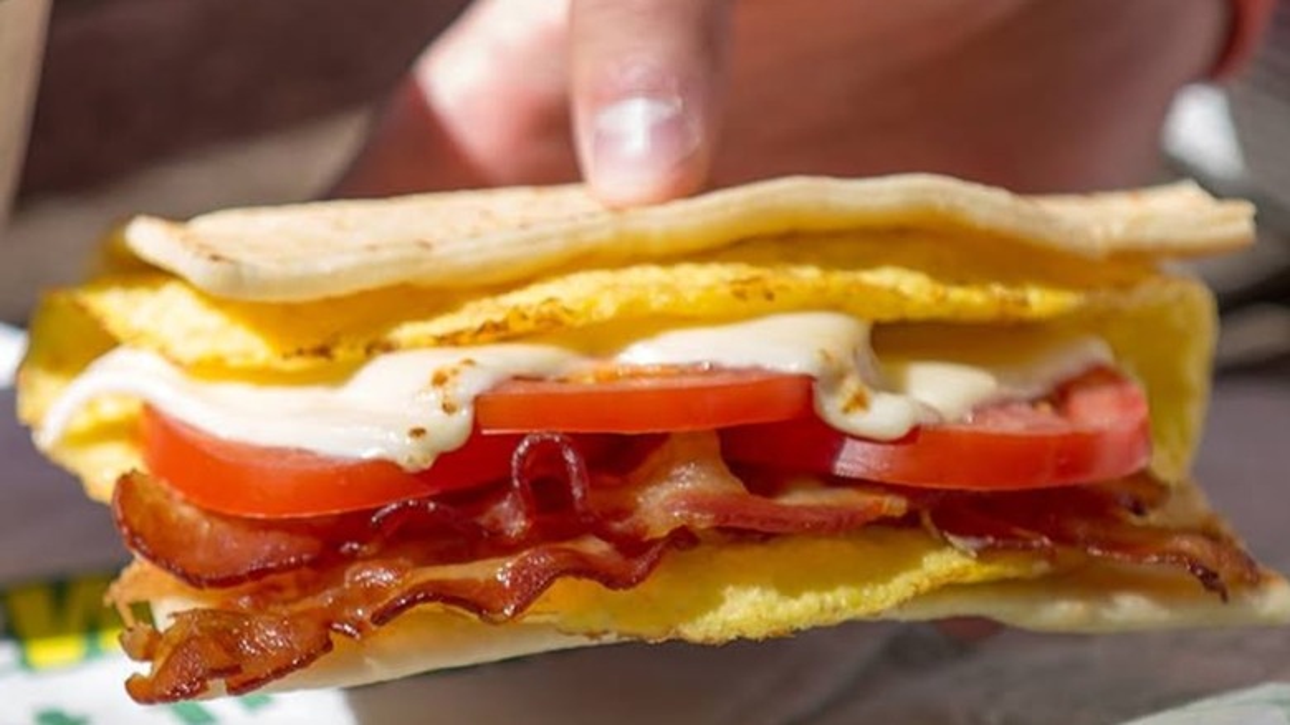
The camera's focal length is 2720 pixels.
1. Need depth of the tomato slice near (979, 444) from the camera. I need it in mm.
369 mm
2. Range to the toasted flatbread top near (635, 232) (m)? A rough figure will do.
0.36 m
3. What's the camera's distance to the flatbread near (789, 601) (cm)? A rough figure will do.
36 cm
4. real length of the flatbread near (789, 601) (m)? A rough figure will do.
0.15 m
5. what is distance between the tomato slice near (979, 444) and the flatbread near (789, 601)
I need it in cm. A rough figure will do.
4 cm
